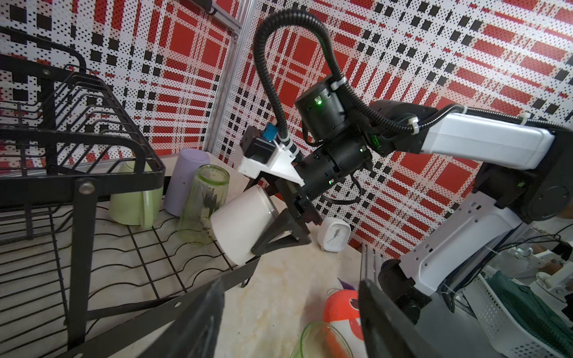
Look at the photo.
Looking at this photo, what's the depth of the dish rack at x=83, y=248? Looks like 6.1in.
What distance is there between point x=122, y=37 and the lilac tumbler at x=186, y=180? Straight line: 14.2in.
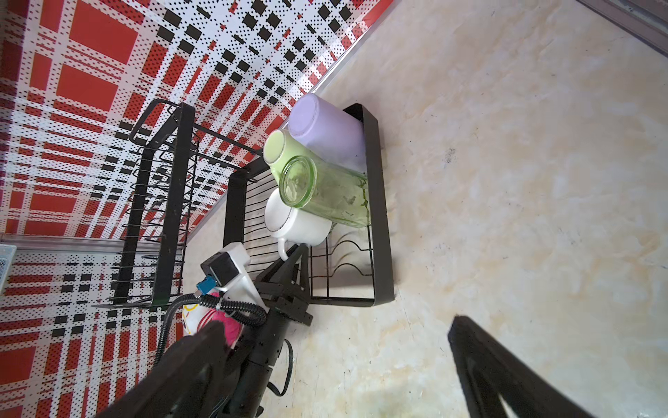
Looking at this photo, what's the depth of point x=380, y=396? Looks like 13.3in.
What distance is there between point x=60, y=222 and the lilac tumbler at x=325, y=130? Straight line: 33.2in.
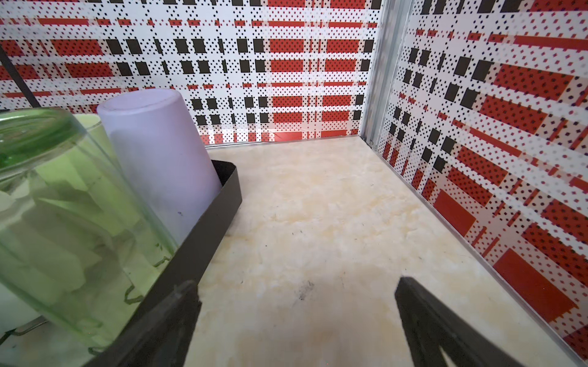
Looking at this photo, what's the depth of the lilac tumbler at x=159, y=152? Looks like 6.6in.
What distance is there between the lilac tumbler at x=159, y=152 and point x=307, y=30? Straight line: 14.5in.
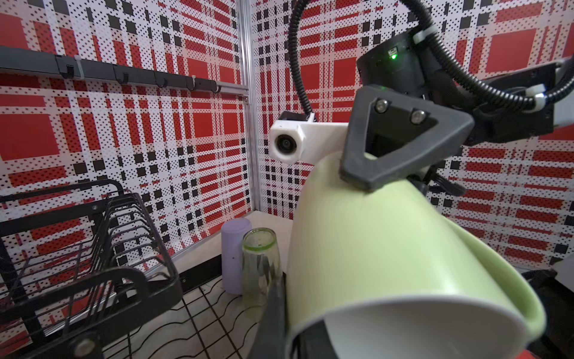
Looking at this photo, what's the depth of point x=362, y=265? Looks like 2.6in.
What distance is there between point x=267, y=246 and point x=161, y=159? Straight line: 16.4in.
